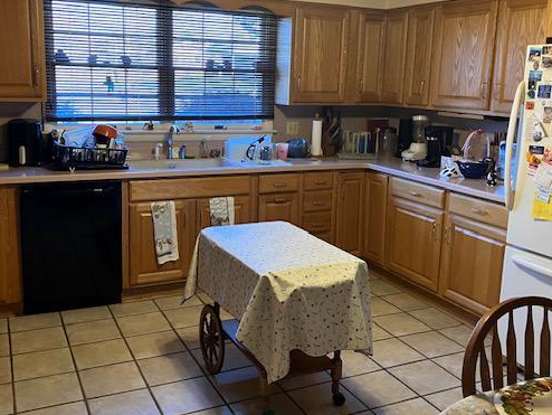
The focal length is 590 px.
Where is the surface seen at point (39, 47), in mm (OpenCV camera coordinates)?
(-1518, -1026, 3739)

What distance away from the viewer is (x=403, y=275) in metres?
4.35

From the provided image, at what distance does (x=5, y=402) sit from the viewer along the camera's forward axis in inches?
109

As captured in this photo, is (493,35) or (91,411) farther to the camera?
(493,35)

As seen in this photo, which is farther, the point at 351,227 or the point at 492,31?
the point at 351,227

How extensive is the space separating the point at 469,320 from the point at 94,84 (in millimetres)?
3050

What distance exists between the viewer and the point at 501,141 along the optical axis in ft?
13.5

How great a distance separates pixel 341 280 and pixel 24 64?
2548 mm

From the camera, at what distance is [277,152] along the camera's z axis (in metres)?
4.76

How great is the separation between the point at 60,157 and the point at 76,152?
4.0 inches

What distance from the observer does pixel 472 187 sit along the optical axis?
365 cm

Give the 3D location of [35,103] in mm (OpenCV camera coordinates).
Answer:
(-1663, -718, 4033)

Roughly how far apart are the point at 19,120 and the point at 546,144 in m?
3.18

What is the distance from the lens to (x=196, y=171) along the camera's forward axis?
4001 millimetres

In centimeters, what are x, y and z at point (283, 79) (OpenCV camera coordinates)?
(6, -103, 472)

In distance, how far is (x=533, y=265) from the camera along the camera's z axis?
3.00m

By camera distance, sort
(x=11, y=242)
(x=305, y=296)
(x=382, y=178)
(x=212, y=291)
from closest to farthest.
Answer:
(x=305, y=296)
(x=212, y=291)
(x=11, y=242)
(x=382, y=178)

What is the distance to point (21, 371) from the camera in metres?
3.05

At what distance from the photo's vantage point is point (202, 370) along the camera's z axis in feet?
10.3

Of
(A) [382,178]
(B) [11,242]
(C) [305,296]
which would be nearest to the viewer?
(C) [305,296]

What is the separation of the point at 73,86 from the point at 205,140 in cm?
105

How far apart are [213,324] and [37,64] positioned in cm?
208

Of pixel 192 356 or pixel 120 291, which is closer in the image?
pixel 192 356
